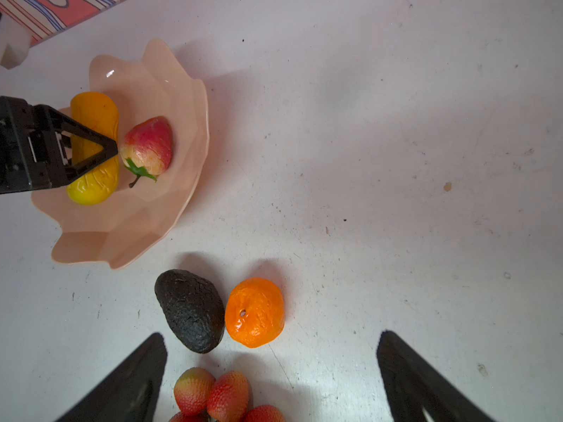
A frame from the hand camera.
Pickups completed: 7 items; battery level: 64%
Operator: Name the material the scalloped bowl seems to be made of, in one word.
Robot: Plastic
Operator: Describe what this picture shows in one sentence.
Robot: A black gripper holds a yellow object over a pale pink bowl with a red fruit in it, while an avocado, an orange fruit and some reddish fruits lie nearby.
Operator: What is the distance between the camera and the spot at pixel column 490, row 282?
Robot: 19.9 cm
Operator: Please tell me the depth of the yellow-orange gourd at column 94, row 183 as seen from the camera.
Robot: 25.2 cm
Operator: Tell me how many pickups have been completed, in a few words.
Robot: 7 items
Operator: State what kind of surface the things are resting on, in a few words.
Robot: A plain whitish surface
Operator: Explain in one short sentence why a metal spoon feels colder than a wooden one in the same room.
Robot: Metal conducts heat away from your hand faster than wood does.
